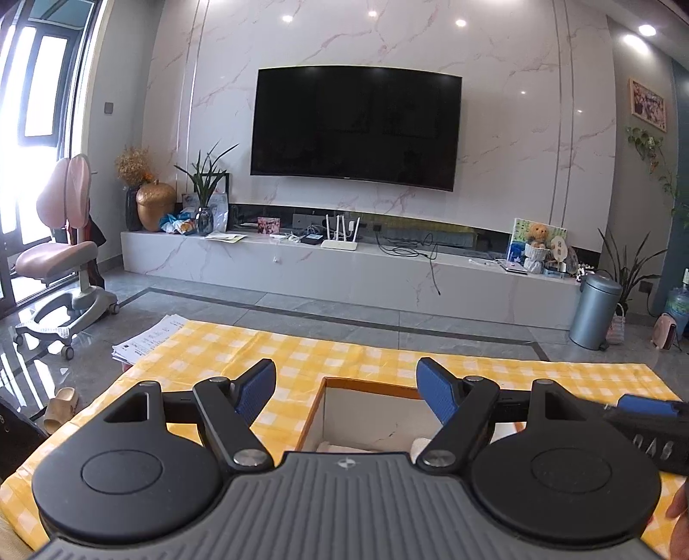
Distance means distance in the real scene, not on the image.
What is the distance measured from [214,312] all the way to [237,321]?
0.519ft

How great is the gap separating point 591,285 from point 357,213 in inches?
55.24

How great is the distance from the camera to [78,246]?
1.05 m

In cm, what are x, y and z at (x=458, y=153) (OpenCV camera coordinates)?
(63.6, -75.7, 162.9)

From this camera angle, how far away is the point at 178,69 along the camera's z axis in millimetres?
1673

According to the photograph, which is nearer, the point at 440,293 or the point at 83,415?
the point at 83,415

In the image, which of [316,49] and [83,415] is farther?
[316,49]

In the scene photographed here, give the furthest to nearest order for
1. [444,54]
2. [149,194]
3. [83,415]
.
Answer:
[149,194] → [444,54] → [83,415]

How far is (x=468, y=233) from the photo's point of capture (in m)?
1.78

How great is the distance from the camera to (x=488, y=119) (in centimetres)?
152.4

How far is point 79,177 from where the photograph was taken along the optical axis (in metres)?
1.03

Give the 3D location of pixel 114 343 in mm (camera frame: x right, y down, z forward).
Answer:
(-1017, 244, 1141)

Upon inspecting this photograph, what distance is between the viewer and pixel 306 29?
149.3 centimetres

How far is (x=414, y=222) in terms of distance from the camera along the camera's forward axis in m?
1.81

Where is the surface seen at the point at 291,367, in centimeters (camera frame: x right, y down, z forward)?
(-8.7, 13.0, 51.2)

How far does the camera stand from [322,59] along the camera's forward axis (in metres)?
1.55

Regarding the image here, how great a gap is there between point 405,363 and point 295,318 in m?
1.07

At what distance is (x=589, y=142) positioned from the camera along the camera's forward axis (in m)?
1.42

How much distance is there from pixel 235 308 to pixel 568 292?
6.050 ft

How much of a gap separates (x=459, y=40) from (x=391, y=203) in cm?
111.9

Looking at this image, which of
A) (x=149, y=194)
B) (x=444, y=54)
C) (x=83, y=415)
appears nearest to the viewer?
(x=83, y=415)

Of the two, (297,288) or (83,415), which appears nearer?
(83,415)

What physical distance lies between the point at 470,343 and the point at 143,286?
191.7cm
